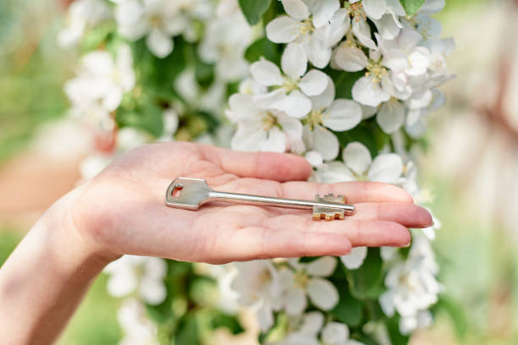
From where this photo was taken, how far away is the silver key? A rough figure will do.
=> Roughly 39cm.
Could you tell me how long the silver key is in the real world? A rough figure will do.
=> Roughly 9cm.
